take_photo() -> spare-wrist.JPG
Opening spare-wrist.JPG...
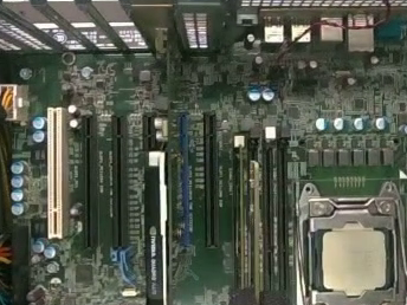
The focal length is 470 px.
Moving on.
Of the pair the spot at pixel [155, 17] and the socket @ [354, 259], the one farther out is the socket @ [354, 259].
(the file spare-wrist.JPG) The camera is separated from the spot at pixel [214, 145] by 31.6 cm.
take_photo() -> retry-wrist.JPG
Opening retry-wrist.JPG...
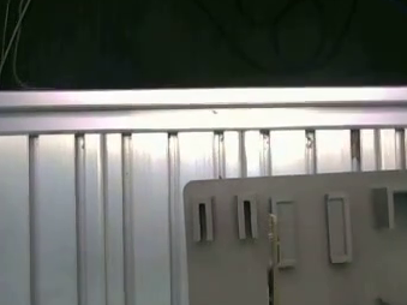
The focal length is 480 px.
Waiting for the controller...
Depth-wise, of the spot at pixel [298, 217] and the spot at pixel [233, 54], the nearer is the spot at pixel [298, 217].
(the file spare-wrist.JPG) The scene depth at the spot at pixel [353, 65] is 32.0 cm.
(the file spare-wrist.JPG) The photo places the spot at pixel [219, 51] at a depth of 32.2 cm.
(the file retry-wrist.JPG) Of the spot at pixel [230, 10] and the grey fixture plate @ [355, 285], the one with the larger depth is the spot at pixel [230, 10].
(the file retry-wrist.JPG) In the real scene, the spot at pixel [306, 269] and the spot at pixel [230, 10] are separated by 99.8 cm, point to point.
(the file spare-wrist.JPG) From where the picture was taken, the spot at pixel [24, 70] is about 32.2 cm away.
